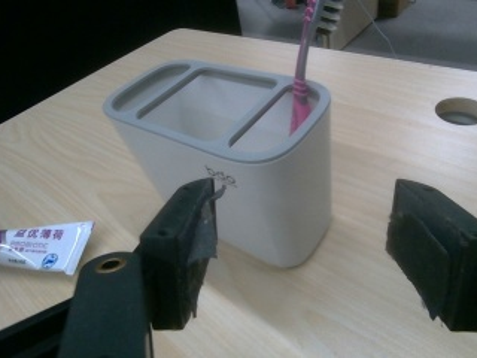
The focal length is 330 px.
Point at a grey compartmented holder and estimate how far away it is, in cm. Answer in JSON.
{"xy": [200, 115], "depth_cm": 26.6}
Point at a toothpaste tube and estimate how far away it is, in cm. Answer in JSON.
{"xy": [45, 248], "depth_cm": 26.3}
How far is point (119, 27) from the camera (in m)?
0.903
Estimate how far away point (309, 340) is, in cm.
20.1
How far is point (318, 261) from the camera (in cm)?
23.8
